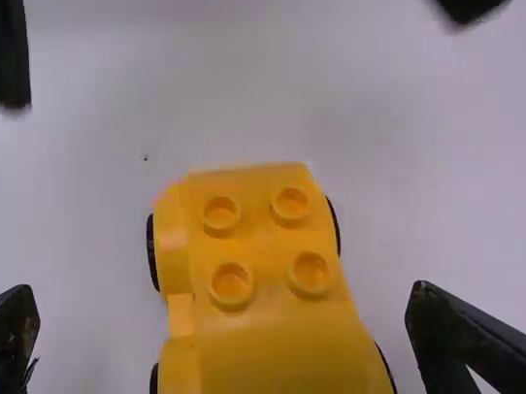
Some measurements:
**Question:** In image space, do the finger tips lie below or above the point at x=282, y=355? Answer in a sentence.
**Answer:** In the shot, the finger tips are above the point at x=282, y=355.

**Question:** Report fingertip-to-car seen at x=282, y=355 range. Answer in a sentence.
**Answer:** The distance from the fingertips to the car seen at x=282, y=355 is 2.5 centimetres.

